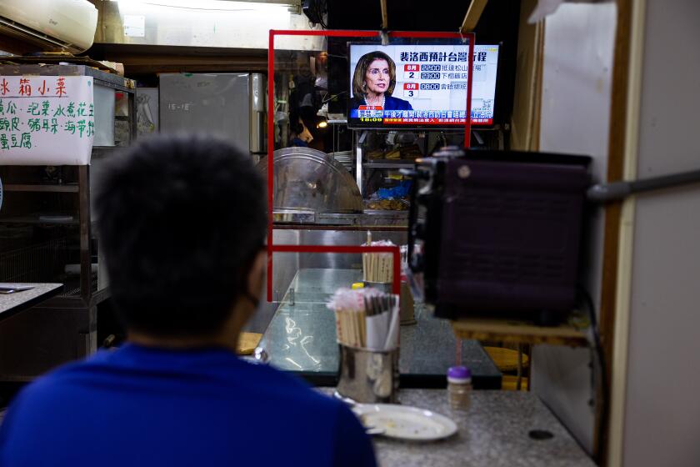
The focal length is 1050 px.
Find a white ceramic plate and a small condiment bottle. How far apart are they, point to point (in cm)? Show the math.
White ceramic plate: at (404, 421), depth ~ 199.2 cm
Small condiment bottle: at (459, 387), depth ~ 207.5 cm
Difference in the image plane ~ 12.4 cm
Depth difference = 207.5 - 199.2 = 8.3 cm
Total distance = sqrt(difference in the image plane**2 + depth difference**2) = sqrt(12.4**2 + 8.3**2) = 14.9 cm
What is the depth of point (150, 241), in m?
1.39
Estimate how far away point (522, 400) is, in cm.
215.3
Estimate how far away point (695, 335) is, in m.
1.84
